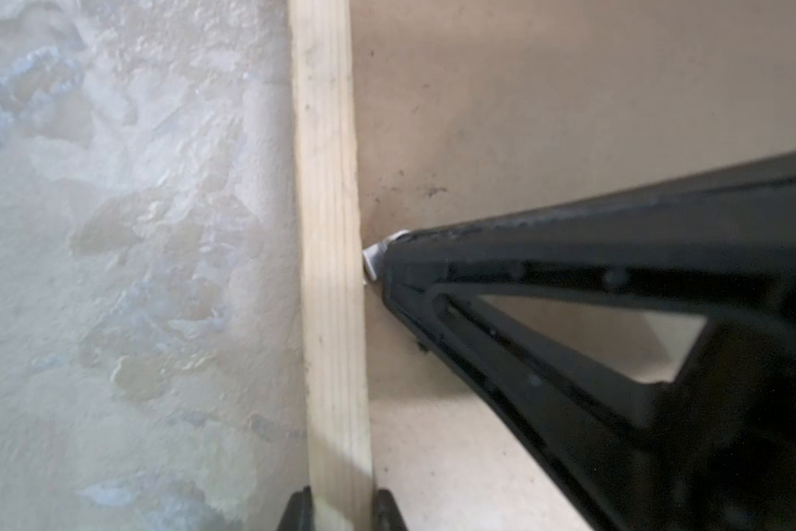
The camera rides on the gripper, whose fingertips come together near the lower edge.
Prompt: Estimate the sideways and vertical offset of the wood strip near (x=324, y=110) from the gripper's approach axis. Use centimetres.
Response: left by 0.3 / up by 8.5

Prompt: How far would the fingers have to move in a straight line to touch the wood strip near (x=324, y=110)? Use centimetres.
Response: 9.4

